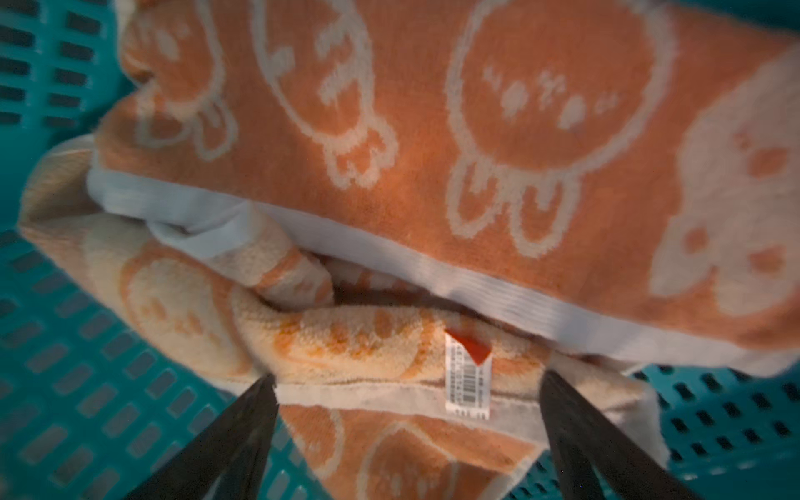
### In cm, how far is the white barcode label from the fingertips along x, y and z, given camera axes x right, y down, z forward? Positive values mean it lies in that axis's positive direction from the fingertips.
(2.3, -0.5, -0.2)

